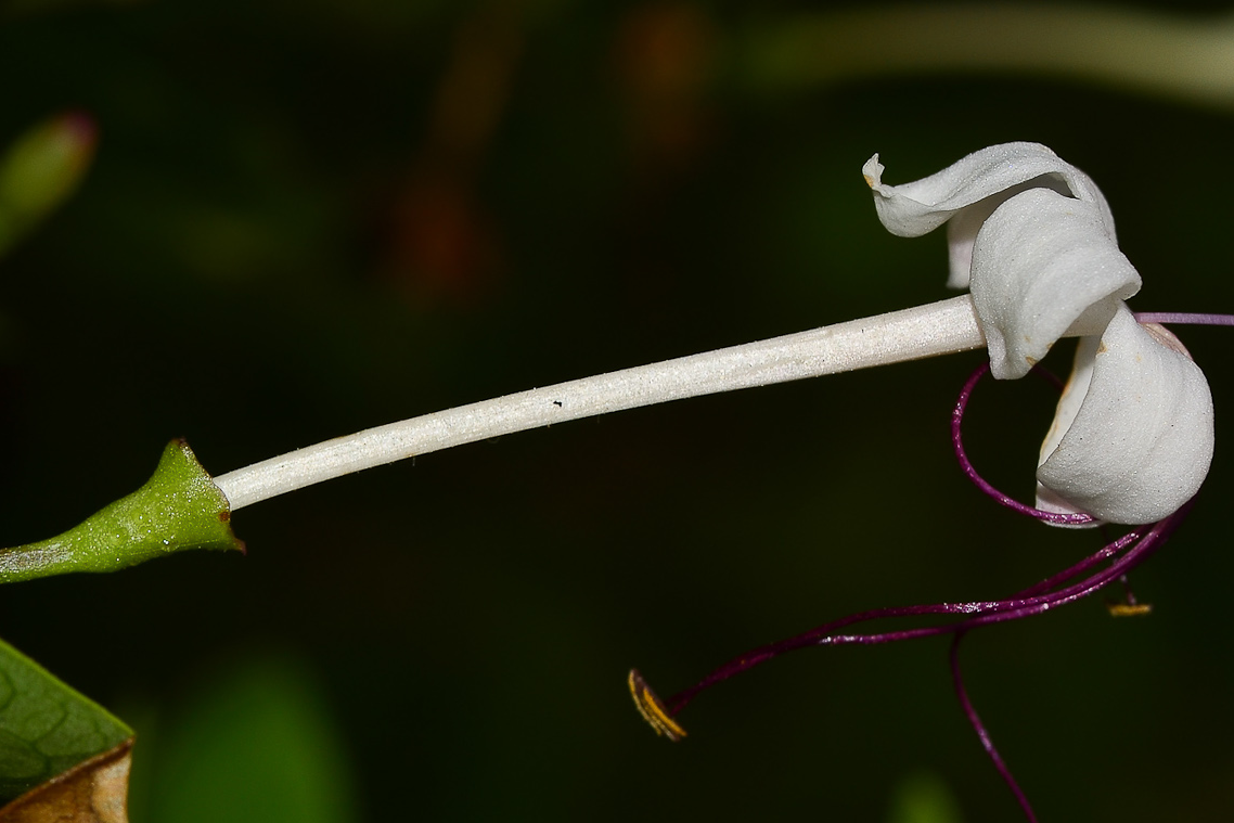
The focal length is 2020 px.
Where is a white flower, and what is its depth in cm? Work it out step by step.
Location: (1055, 298)
Endpoints: (964, 158), (1177, 508)
Size in the image = sqrt((1177 - 964)^2 + (508 - 158)^2) = 410 px
Actual size ≈ 1.3 cm
Distance from the camera = focal length * actual size / size in the image = 2020 * 1.3 / 410 = 6.4 cm
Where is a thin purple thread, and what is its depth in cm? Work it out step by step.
Location: (980, 611)
Endpoints: (666, 702), (1190, 506)
Size in the image = sqrt((1190 - 666)^2 + (702 - 506)^2) = 559 px
Actual size ≈ 2.0 cm
Distance from the camera = focal length * actual size / size in the image = 2020 * 2.0 / 559 = 7.2 cm
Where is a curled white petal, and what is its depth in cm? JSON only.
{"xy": [976, 194], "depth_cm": 6.4}
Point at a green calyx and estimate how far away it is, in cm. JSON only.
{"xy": [106, 531], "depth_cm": 6.2}
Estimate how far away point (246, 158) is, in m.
0.106
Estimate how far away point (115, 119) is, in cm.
10.2
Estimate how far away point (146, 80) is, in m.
0.102
